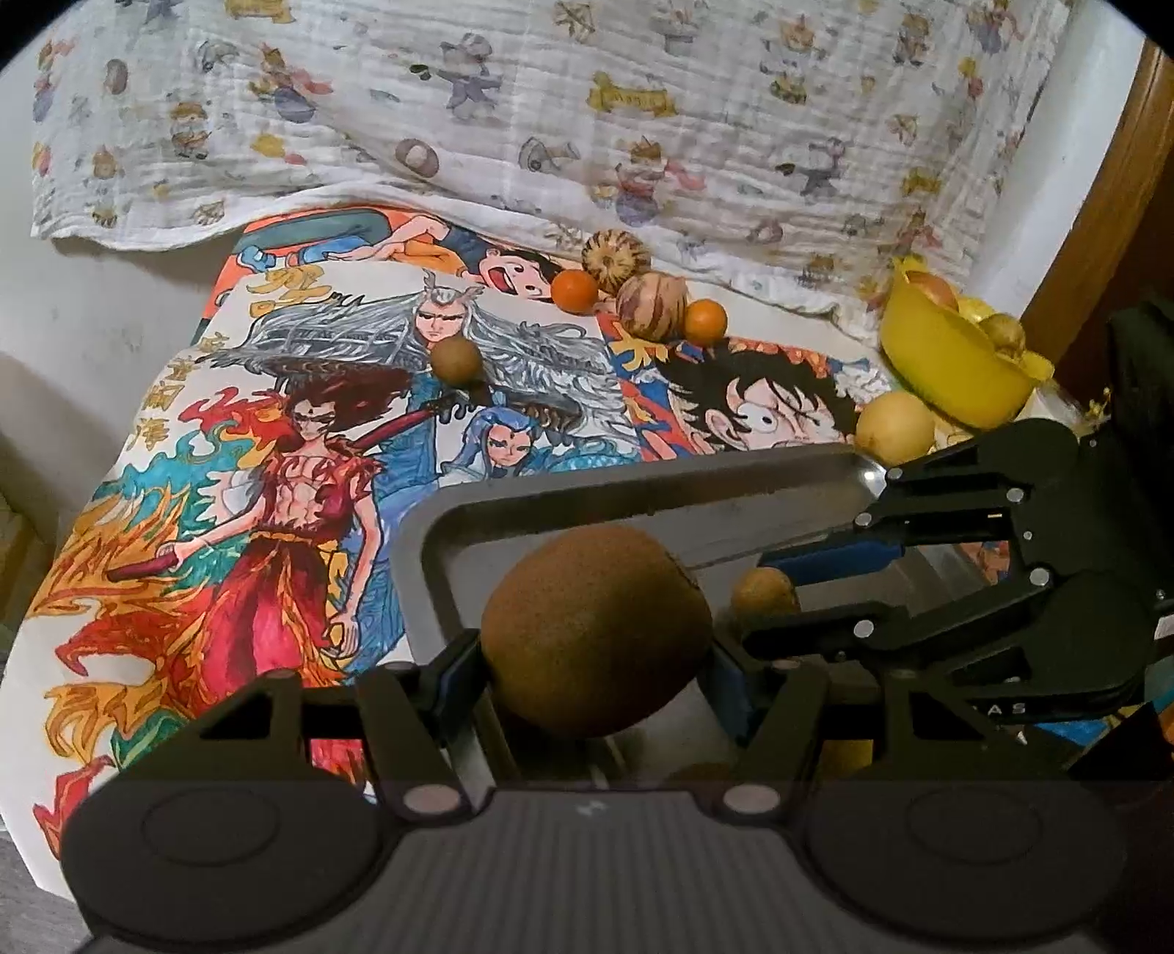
Compared with the spot now at the image centre, does the yellow fruit at column 894, row 428 slip out of the picture later or earlier when the camera turns right?
Later.
Moving the yellow fruit at column 894, row 428 the greatest distance sideways to touch a side border, which border, right or left, would it touch?
Left.
